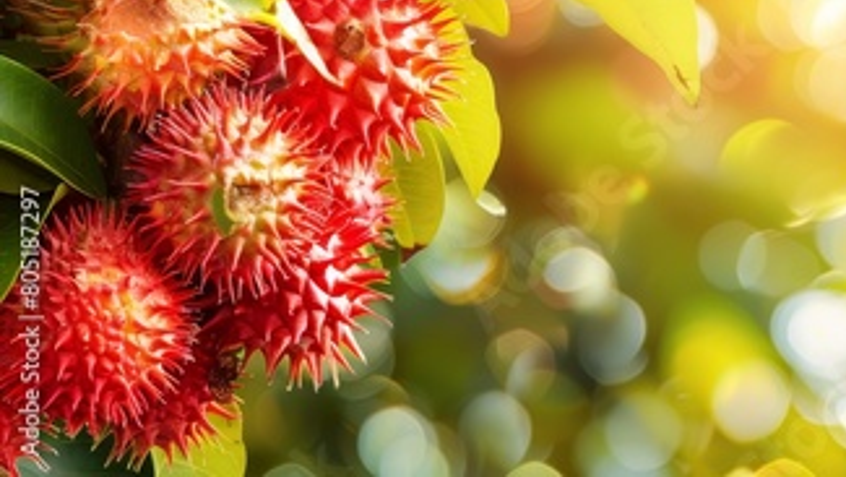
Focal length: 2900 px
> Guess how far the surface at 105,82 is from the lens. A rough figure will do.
64 cm
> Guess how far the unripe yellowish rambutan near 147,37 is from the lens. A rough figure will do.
64 cm
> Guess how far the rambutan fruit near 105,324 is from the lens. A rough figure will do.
66 cm
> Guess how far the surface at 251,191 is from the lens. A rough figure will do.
65 cm
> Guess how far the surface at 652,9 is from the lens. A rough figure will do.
77 cm
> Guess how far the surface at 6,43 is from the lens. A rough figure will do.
67 cm
